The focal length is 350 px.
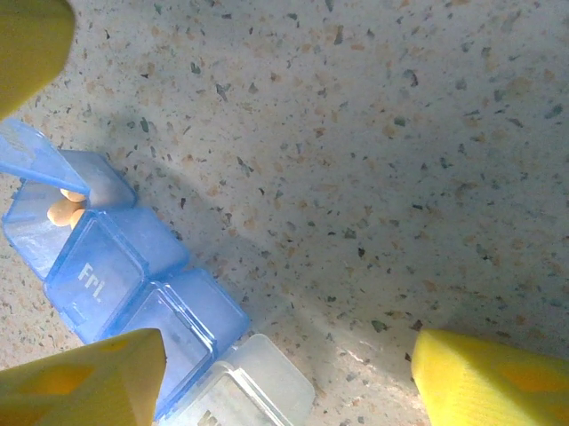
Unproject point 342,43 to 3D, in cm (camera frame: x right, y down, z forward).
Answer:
(1.5, -4.5, 9.0)

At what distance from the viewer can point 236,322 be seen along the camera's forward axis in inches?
4.11

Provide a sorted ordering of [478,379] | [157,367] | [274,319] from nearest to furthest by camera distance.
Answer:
1. [478,379]
2. [157,367]
3. [274,319]

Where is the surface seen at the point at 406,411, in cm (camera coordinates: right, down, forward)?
(3.4, 5.4, 9.6)

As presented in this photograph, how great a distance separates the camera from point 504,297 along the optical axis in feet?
0.27

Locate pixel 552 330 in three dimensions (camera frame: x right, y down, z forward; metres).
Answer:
(0.062, 0.027, 0.080)

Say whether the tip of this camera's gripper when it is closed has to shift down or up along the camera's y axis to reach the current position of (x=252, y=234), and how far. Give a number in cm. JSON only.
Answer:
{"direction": "up", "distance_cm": 2.9}

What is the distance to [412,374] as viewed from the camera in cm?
9.4

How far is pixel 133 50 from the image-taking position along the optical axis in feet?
0.38

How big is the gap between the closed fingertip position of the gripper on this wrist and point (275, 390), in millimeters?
13

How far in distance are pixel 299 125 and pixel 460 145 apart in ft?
0.14

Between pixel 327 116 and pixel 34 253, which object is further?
pixel 34 253

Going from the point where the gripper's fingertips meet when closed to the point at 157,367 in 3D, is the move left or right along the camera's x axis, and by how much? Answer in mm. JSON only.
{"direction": "left", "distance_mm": 34}

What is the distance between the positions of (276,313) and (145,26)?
101mm

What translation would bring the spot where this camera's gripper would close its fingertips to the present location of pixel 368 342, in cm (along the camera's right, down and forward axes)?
(2.2, 0.1, 0.4)

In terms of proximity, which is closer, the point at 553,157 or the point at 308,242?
the point at 553,157

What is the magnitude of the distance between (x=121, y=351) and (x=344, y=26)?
9.5 centimetres

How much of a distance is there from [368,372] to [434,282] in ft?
0.11

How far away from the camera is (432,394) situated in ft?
0.28

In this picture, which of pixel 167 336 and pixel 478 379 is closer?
pixel 478 379

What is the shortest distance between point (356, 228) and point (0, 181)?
0.508ft

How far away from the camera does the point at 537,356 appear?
73 millimetres

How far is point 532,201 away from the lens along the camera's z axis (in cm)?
7.8

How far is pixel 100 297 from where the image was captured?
0.343ft

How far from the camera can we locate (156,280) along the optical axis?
100mm

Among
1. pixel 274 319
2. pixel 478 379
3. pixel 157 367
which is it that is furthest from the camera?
pixel 274 319

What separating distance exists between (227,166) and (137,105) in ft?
0.13
